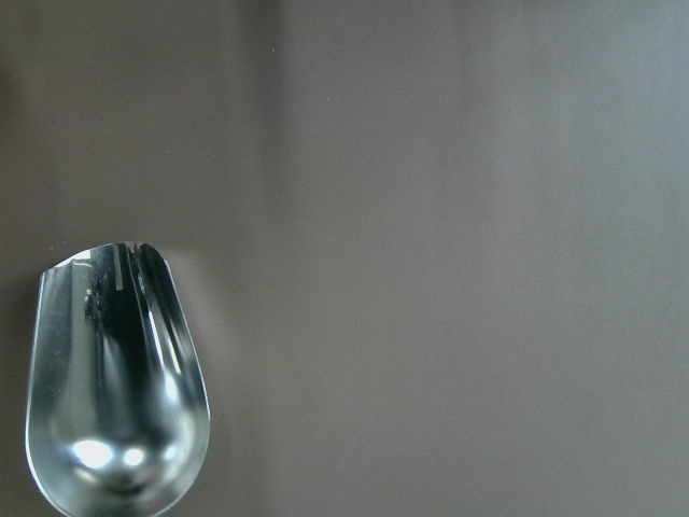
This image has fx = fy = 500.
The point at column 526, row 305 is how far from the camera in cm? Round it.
30 cm
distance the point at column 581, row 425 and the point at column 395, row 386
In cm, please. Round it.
12 cm
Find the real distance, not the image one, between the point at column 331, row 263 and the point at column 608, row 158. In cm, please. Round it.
17 cm
